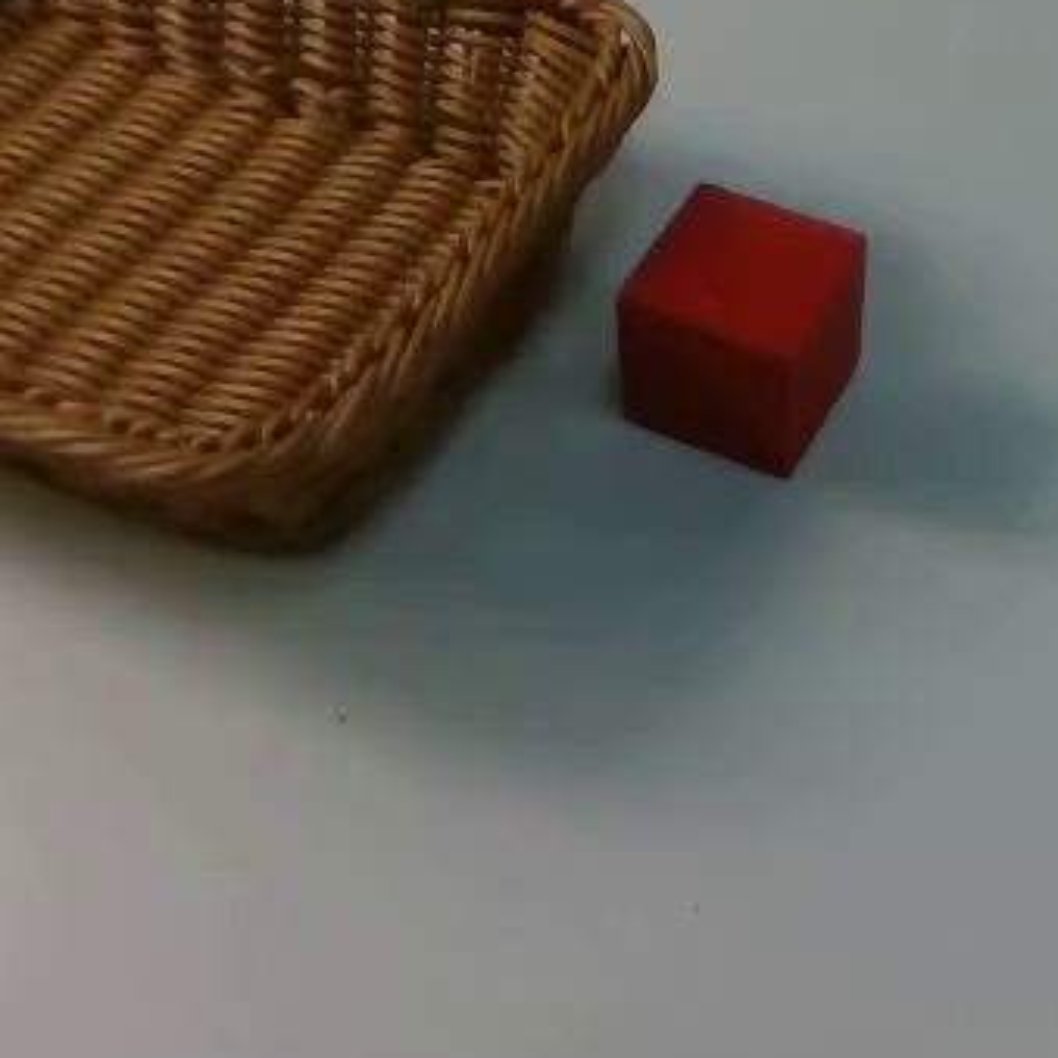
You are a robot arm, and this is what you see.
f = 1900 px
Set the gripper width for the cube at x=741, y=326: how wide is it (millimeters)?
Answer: 67 millimeters.
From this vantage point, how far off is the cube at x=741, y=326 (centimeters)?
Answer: 47.6 centimeters.
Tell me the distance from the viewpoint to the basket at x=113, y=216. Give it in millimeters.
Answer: 559 millimeters.
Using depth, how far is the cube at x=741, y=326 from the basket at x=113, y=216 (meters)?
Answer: 0.206 meters.
